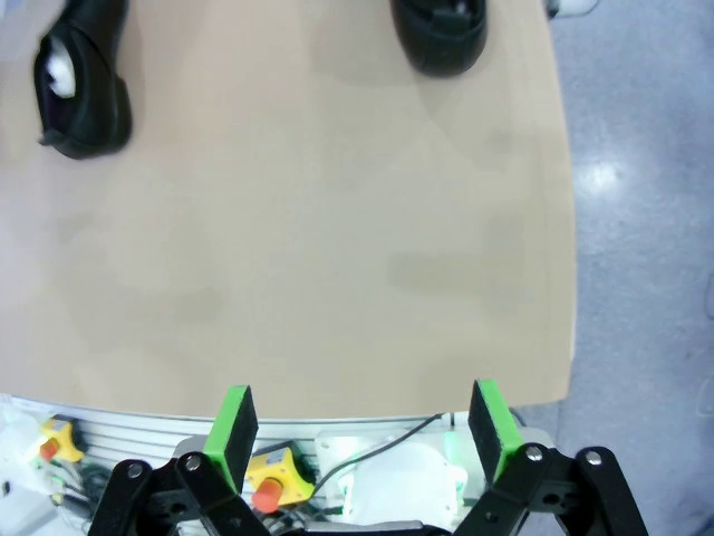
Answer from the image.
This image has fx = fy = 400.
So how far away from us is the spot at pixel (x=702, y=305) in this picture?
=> 1.132 m.
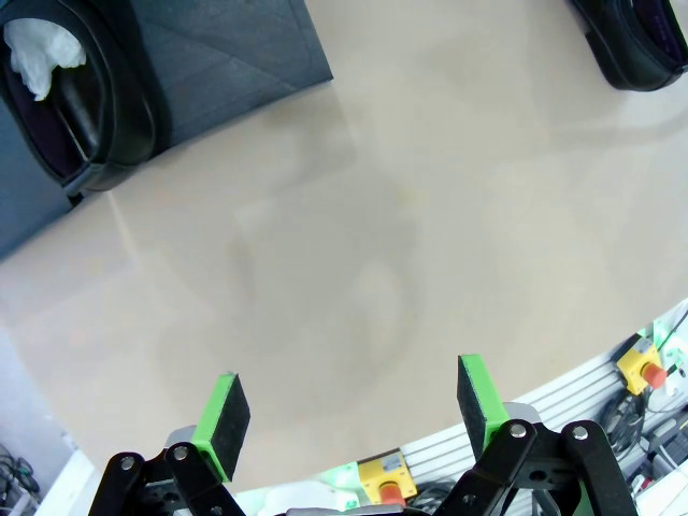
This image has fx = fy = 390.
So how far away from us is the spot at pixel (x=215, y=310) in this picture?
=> 0.352 m.
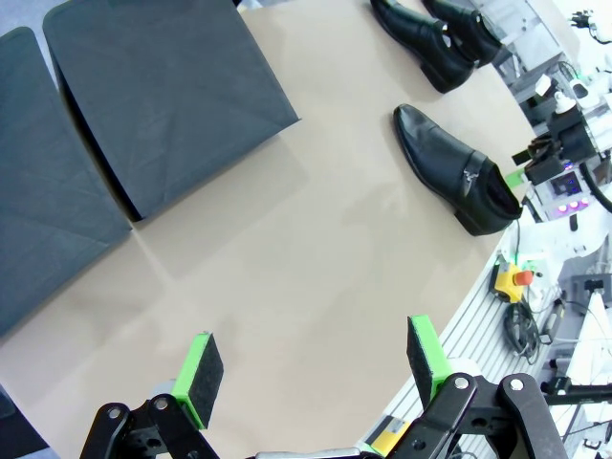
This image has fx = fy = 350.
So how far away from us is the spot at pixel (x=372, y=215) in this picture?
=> 0.490 m.
